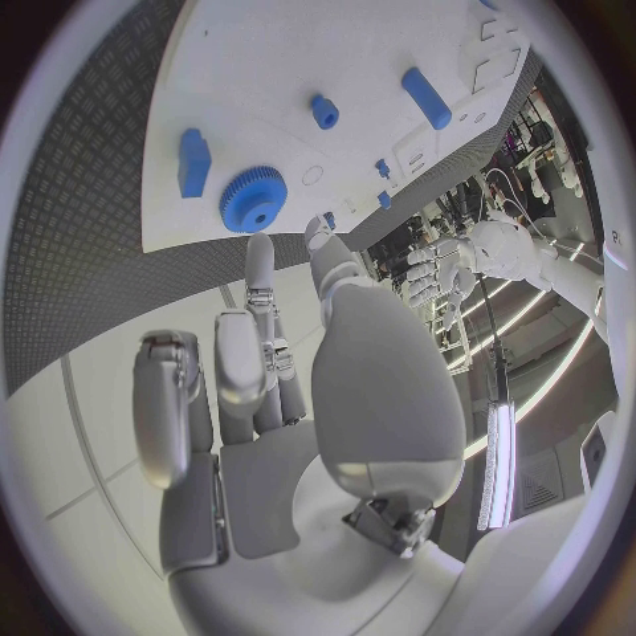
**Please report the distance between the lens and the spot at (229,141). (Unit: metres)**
0.082m

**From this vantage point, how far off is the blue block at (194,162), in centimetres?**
5.9cm

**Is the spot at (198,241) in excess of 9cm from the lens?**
Yes

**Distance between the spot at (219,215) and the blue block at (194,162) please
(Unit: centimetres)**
8.2cm

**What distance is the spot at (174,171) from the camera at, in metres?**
0.075m

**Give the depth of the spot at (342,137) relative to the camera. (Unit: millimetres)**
124mm

